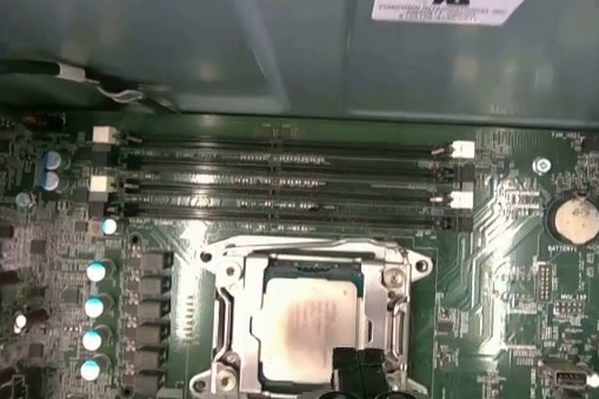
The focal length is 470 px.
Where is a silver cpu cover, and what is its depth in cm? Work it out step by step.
Pixel: (298, 299)
Edge pixels: (214, 319), (407, 326)
Size in the image = sqrt((407 - 214)^2 + (326 - 319)^2) = 193 px
True size: about 8.2 cm
Depth = focal length * true size / size in the image = 470 * 8.2 / 193 = 20.0 cm
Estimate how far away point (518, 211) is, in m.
0.21
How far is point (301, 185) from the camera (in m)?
0.20
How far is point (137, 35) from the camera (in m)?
0.13
